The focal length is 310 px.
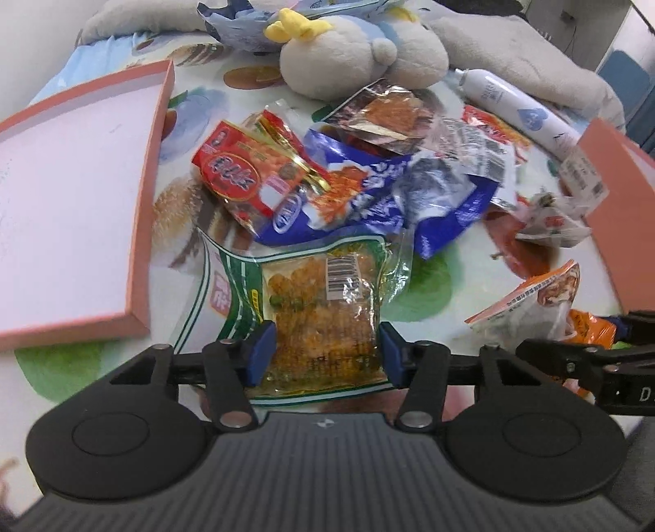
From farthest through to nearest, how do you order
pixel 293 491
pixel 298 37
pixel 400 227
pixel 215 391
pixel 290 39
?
1. pixel 290 39
2. pixel 298 37
3. pixel 400 227
4. pixel 215 391
5. pixel 293 491

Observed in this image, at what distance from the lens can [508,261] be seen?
23.4 centimetres

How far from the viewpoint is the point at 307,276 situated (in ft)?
0.516

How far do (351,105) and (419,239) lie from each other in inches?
6.39

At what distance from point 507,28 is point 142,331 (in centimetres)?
89.7

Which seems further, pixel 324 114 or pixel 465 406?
pixel 324 114

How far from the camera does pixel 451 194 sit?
201mm

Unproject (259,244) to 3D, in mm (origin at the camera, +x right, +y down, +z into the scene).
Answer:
(-45, -8, 202)

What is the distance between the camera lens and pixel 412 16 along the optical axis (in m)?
0.278

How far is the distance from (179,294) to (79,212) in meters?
0.126

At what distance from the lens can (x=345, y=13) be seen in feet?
0.828

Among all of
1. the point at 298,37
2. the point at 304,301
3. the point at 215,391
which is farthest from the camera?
the point at 298,37

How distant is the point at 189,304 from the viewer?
16.6cm

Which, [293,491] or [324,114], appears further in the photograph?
[324,114]

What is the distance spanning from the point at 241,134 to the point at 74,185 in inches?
6.35

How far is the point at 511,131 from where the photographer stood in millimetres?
299

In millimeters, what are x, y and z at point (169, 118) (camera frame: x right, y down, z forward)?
(-161, -141, 260)

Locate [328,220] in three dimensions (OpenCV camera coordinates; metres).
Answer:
(0.001, -0.024, 0.198)

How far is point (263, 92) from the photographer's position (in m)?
0.301

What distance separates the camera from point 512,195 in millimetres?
233

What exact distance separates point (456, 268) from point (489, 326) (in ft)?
0.207

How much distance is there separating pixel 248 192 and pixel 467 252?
175mm
